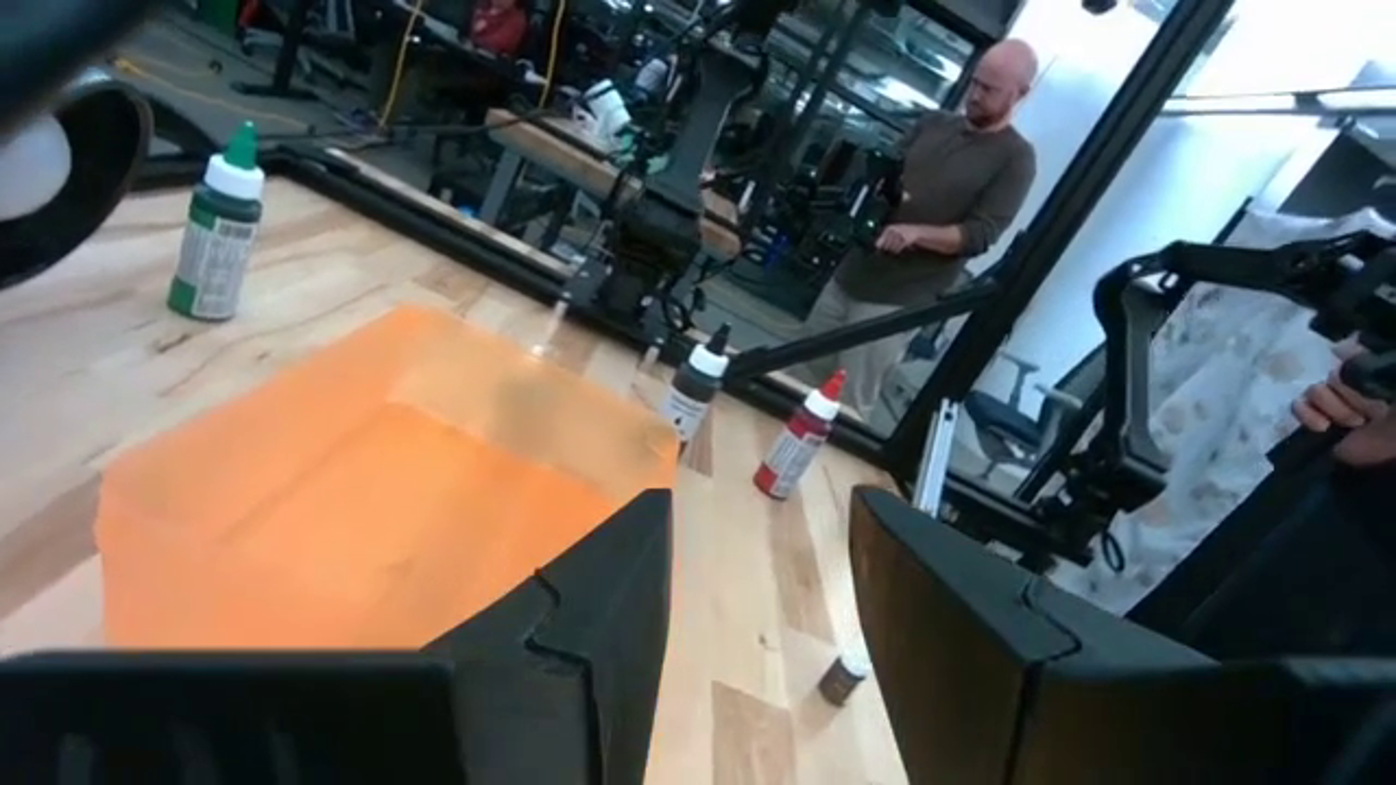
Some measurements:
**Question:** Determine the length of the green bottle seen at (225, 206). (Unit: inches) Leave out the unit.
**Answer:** 4.9

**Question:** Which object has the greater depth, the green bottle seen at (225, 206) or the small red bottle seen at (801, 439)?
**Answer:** small red bottle

